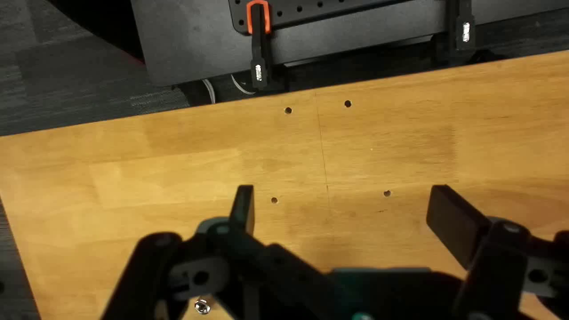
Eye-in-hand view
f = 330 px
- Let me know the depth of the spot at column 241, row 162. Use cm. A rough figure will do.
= 48
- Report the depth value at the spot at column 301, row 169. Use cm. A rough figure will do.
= 46
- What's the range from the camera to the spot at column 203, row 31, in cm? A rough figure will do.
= 45
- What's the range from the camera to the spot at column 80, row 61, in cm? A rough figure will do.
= 134
